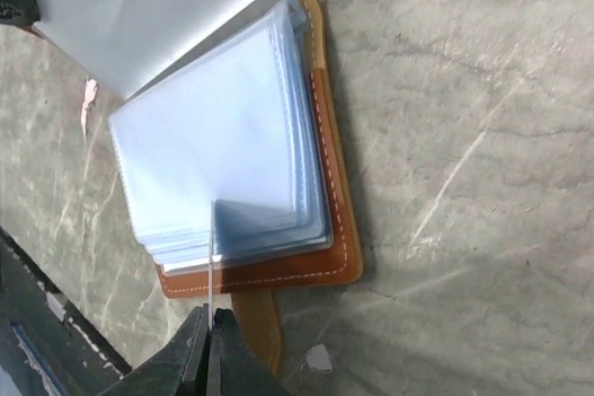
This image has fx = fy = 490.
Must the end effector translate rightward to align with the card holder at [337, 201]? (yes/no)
yes

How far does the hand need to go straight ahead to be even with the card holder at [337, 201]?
0.015 m

